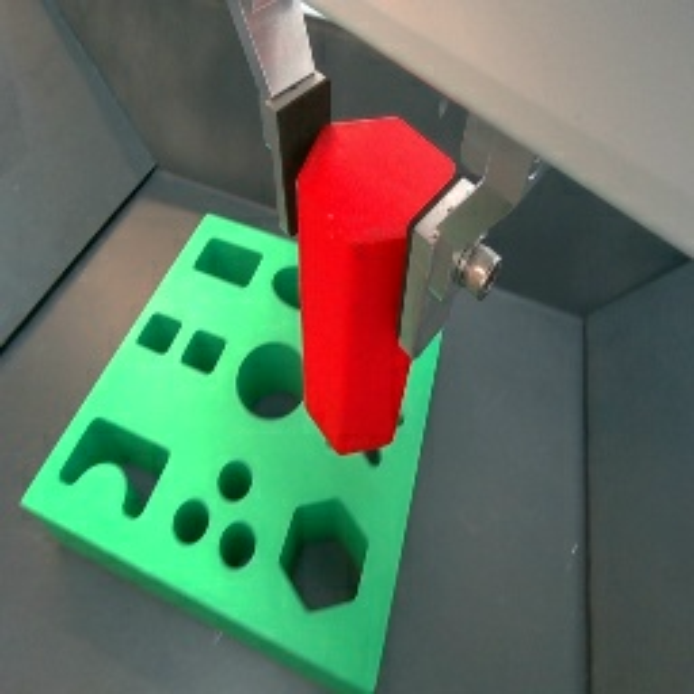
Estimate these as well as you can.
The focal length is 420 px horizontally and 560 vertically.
1. At what distance from the camera does the spot at x=673, y=532 appear?
27.0 centimetres
2. At what distance from the camera does the spot at x=296, y=296 appear?
38.5 centimetres
3. At what distance from the camera does the spot at x=407, y=296 appear?
13.3 centimetres
4. At what distance from the camera does the spot at x=353, y=337 appear?
14.7 centimetres
5. At what distance from the camera does the spot at x=50, y=253 appear?
40.8 centimetres
6. At what distance from the camera does the spot at x=342, y=489 appear?
27.2 centimetres
7. Report the depth value at the spot at x=624, y=299.
38.9 centimetres
8. How far is the spot at x=353, y=337 located from the spot at x=624, y=299?
35.7 centimetres
